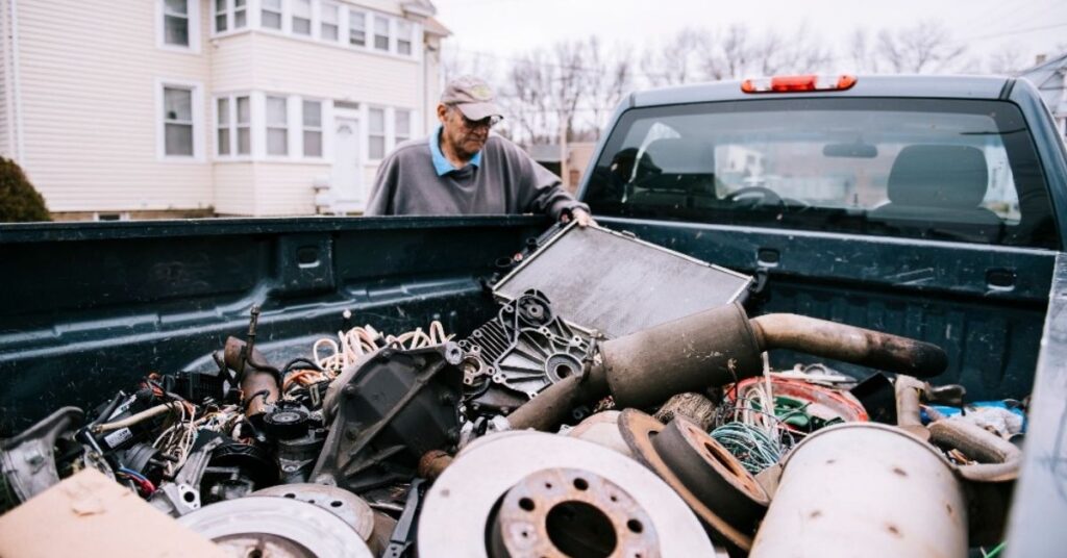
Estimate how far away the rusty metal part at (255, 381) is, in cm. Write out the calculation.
Edge pixels: (230, 336), (263, 412)
Actual span ≈ 26.1 cm
Span in pixels = √((263 − 230)² + (412 − 336)²) = 83 px
Focal length ≈ 720 px
Depth = focal length × actual span ÷ span in pixels = 720 × 26.1 ÷ 83 = 226.4 cm
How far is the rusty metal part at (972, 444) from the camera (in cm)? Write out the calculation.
Edge pixels: (927, 428), (1019, 474)
Actual span ≈ 24.8 cm
Span in pixels = √((1019 − 927)² + (474 − 428)²) = 103 px
Depth = focal length × actual span ÷ span in pixels = 720 × 24.8 ÷ 103 = 173.4 cm
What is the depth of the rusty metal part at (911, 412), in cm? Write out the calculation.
Edge pixels: (909, 376), (913, 435)
Actual span ≈ 19.1 cm
Span in pixels = √((913 − 909)² + (435 − 376)²) = 59 px
Depth = focal length × actual span ÷ span in pixels = 720 × 19.1 ÷ 59 = 233.1 cm
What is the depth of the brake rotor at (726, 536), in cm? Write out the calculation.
Edge pixels: (625, 409), (738, 557)
Actual span ≈ 41.4 cm
Span in pixels = √((738 − 625)² + (557 − 409)²) = 186 px
Depth = focal length × actual span ÷ span in pixels = 720 × 41.4 ÷ 186 = 160.3 cm
